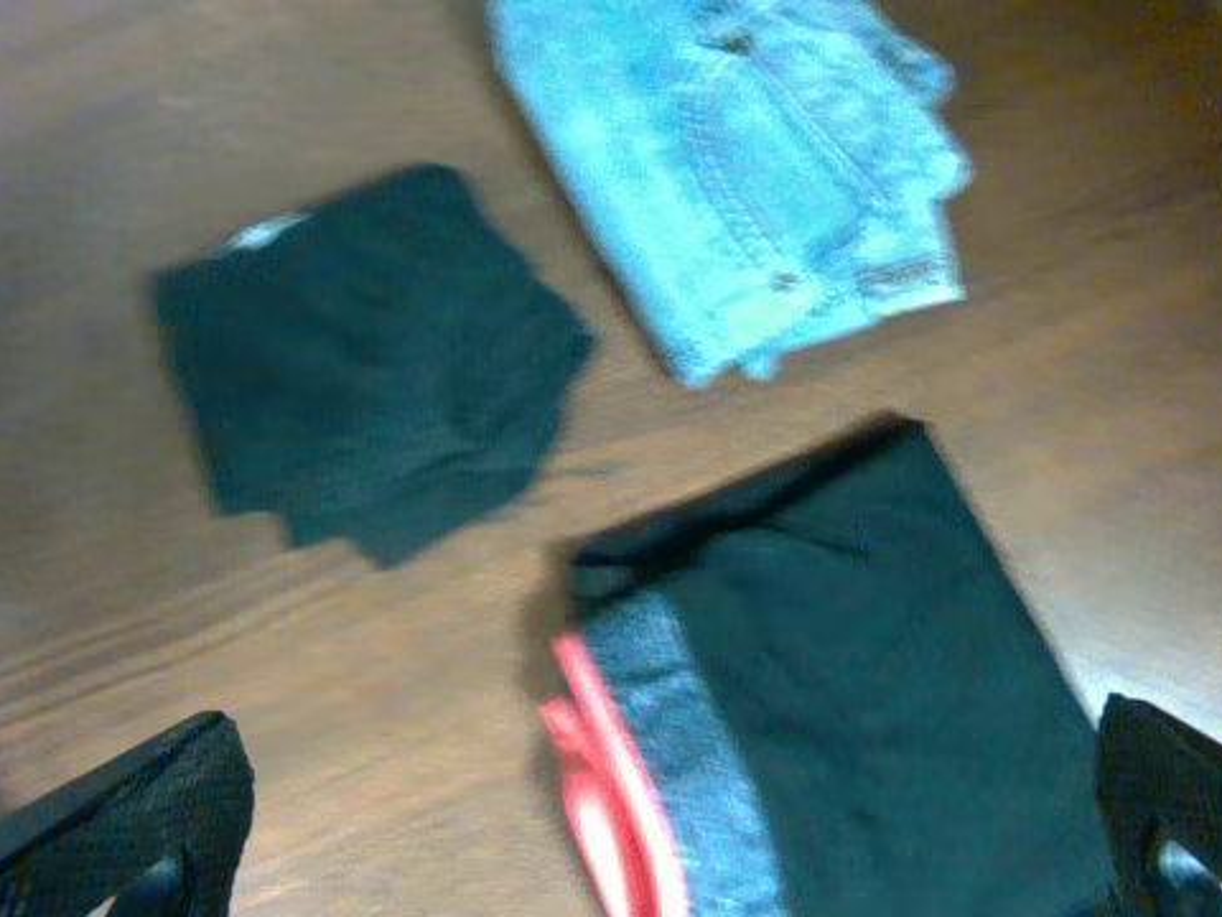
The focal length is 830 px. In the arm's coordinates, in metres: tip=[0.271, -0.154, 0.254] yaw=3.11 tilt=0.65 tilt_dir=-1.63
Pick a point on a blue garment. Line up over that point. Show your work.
Blue garment: pixel (762, 166)
Spot straight below the gripper: (631, 676)
Error right in the picture ~ 0.055 m
Error up in the picture ~ 0.212 m
Picture right, in the arm's axes = (cos(yaw), sin(yaw)) = (cos(3.11), sin(3.11)) = (-1.000, 0.032)
Picture up, in the arm's axes = (-sin(yaw), cos(yaw)) = (-0.032, -1.000)
Move = error right * picture right + error up * picture up = 0.055 * (-1.000, 0.032) + 0.212 * (-0.032, -1.000) = (-0.062, -0.210) m
New position = tip + move = (0.271, -0.154) + (-0.062, -0.210) = (0.209, -0.364) m
Distance to move = sqrt((-0.062)**2 + (-0.210)**2) = 0.219 m
Lined up already (within 0.02 m)? 0.219 >= 0.02, so no
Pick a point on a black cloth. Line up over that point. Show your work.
Black cloth: pixel (869, 650)
Spot straight below the gripper: (631, 676)
Error right in the picture ~ 0.097 m
Error up in the picture ~ 0.009 m
Picture right, in the arm's axes = (cos(yaw), sin(yaw)) = (cos(3.11), sin(3.11)) = (-1.000, 0.032)
Picture up, in the arm's axes = (-sin(yaw), cos(yaw)) = (-0.032, -1.000)
Move = error right * picture right + error up * picture up = 0.097 * (-1.000, 0.032) + 0.009 * (-0.032, -1.000) = (-0.097, -0.006) m
New position = tip + move = (0.271, -0.154) + (-0.097, -0.006) = (0.174, -0.160) m
Distance to move = sqrt((-0.097)**2 + (-0.006)**2) = 0.097 m
Lined up already (within 0.02 m)? 0.097 >= 0.02, so no
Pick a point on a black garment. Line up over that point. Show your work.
Black garment: pixel (378, 347)
Spot straight below the gripper: (631, 676)
Error right in the picture ~ -0.106 m
Error up in the picture ~ 0.132 m
Picture right, in the arm's axes = (cos(yaw), sin(yaw)) = (cos(3.11), sin(3.11)) = (-1.000, 0.032)
Picture up, in the arm's axes = (-sin(yaw), cos(yaw)) = (-0.032, -1.000)
Move = error right * picture right + error up * picture up = -0.106 * (-1.000, 0.032) + 0.132 * (-0.032, -1.000) = (0.102, -0.135) m
New position = tip + move = (0.271, -0.154) + (0.102, -0.135) = (0.373, -0.289) m
Distance to move = sqrt(0.102**2 + (-0.135)**2) = 0.169 m
Lined up already (within 0.02 m)? 0.169 >= 0.02, so no
